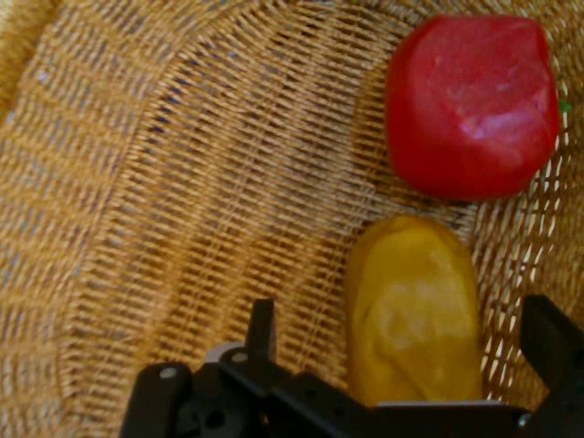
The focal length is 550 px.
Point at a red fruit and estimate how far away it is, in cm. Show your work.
Pixel: (471, 105)
Opposite edges: (386, 108), (557, 108)
Size in the image = 557 - 386 = 171 px
Physical size ≈ 6.4 cm
Distance from the camera = focal length × physical size / size in the image = 550 × 6.4 / 171 = 20.6 cm
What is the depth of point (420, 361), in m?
0.209
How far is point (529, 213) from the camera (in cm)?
24.9
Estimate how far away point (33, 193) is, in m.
0.255
